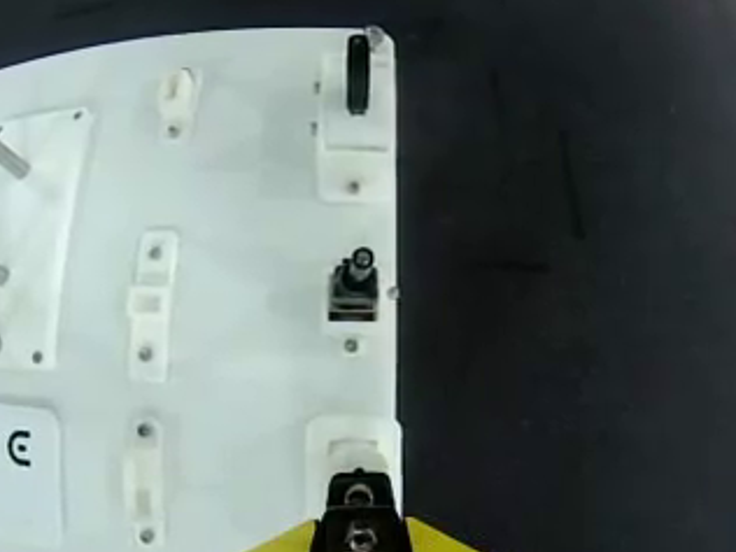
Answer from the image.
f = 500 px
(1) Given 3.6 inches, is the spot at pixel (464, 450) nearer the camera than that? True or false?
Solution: false
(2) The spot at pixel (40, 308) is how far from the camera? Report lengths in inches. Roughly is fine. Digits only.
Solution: 7
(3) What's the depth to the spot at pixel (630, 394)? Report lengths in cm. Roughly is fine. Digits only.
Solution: 19
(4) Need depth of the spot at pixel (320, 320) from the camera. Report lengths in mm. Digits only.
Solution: 182
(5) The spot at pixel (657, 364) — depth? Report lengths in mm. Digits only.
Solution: 198
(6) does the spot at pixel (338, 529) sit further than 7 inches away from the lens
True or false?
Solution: false
